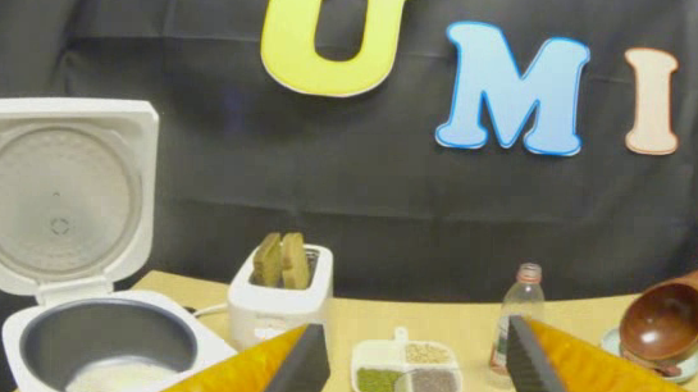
<question>Find out if the open rice cooker at <101, 343> is farther than 30 centimeters from the camera</question>
<answer>Yes</answer>
<question>How far from the open rice cooker at <101, 343> is the surface at <464, 269>? Use cm. Leave out the unit.</question>
<answer>79.3</answer>
<question>Checking: how far is the surface at <433, 224> from the surface at <470, 150>? Use cm. Leave out the unit.</question>
<answer>21.2</answer>
<question>I want to know how far the surface at <464, 269> is from the camera. Use cm. Leave out the unit.</question>
<answer>94.7</answer>
<question>Is the surface at <211, 241> nearer than 50 centimeters to the camera or not?</question>
<answer>No</answer>
<question>Let me know the depth of the surface at <393, 153>. Use cm. Leave out the unit.</question>
<answer>89.2</answer>
